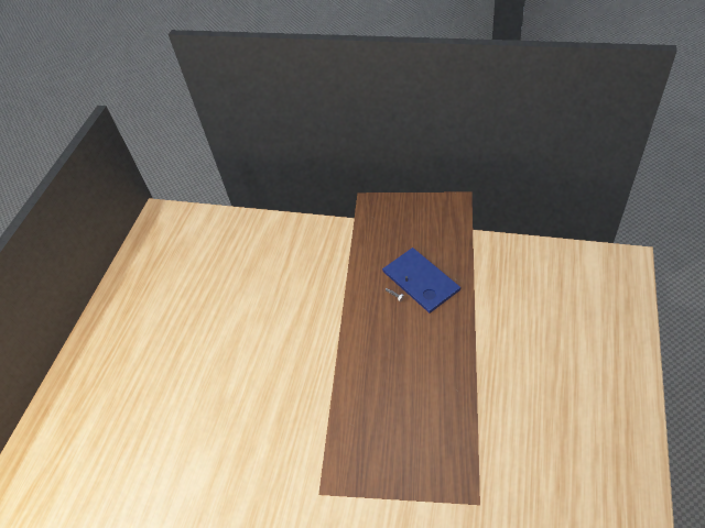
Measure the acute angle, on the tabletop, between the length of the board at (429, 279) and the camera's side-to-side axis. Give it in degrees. 52°
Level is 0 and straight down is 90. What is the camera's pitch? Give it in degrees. 51°
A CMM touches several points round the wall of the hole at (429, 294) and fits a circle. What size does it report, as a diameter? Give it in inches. 1.0 inches
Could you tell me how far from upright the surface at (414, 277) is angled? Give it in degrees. 90°
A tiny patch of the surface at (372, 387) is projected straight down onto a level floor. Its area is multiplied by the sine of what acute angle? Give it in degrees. 90°
